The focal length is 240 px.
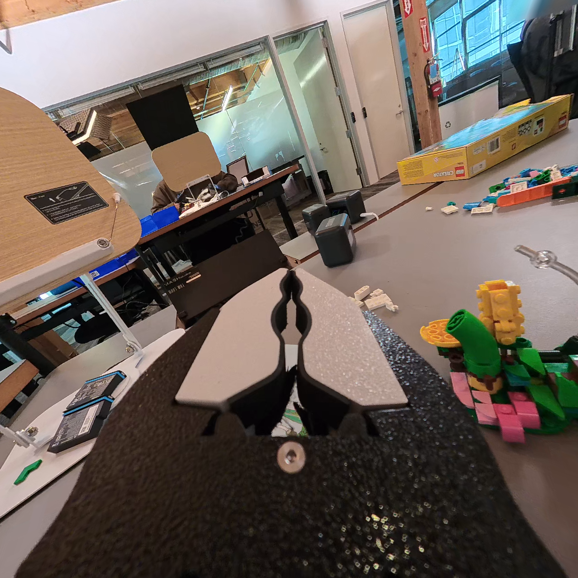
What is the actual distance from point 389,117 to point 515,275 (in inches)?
210.59

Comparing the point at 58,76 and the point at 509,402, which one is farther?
the point at 58,76

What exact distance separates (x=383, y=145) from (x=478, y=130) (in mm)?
4677

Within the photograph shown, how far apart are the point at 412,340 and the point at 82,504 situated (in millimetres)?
209

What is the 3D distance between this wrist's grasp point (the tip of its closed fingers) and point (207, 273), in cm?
40.6

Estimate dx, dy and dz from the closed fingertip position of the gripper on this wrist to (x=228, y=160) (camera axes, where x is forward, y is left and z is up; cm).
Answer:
(335.0, 87.9, 183.6)

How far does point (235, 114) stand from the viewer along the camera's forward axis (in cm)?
339.4

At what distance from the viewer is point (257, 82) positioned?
3.46 m

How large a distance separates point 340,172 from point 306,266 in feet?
16.48

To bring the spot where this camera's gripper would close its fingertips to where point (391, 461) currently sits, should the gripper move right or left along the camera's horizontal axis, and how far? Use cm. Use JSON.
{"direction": "right", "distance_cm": 2.0}

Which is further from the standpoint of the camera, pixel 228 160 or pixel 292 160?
pixel 292 160

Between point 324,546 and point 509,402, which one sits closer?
point 324,546

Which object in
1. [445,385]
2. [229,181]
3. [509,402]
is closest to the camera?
[445,385]

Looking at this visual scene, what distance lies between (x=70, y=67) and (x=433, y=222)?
4.12 metres

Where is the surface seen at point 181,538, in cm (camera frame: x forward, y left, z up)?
(4.0, 1.8, -4.1)

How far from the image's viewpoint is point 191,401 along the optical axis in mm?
64

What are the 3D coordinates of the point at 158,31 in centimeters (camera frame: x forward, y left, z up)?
(281.8, 151.7, 299.6)

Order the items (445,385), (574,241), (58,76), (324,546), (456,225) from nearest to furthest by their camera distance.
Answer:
(324,546) → (445,385) → (574,241) → (456,225) → (58,76)

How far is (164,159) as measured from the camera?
1354 millimetres

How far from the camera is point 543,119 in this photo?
19.04 inches

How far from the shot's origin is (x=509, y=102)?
11.449 feet

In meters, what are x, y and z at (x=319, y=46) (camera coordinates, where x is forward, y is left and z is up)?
(3.704, -0.462, 3.699)

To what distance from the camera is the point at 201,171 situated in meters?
1.47

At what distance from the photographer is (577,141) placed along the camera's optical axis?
0.42 meters

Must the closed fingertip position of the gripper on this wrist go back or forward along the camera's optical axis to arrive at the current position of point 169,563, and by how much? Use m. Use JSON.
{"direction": "back", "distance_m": 0.106}

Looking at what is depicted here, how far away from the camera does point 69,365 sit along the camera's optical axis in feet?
1.56

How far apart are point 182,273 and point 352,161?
15.601 feet
